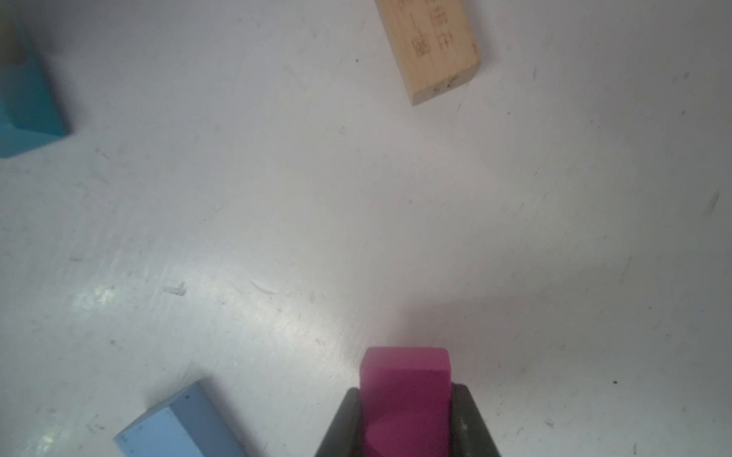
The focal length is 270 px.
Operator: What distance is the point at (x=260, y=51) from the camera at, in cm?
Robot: 10.0
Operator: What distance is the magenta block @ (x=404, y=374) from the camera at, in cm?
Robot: 7.8
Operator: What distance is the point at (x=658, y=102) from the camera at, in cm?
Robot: 9.9
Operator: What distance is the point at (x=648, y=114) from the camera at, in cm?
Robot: 10.0
